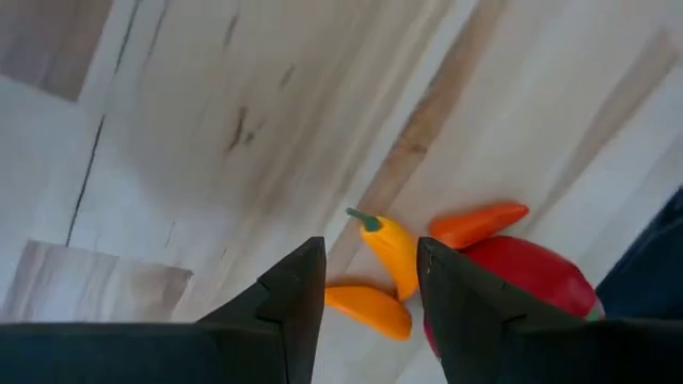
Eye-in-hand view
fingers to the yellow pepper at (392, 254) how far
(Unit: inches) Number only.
0.9
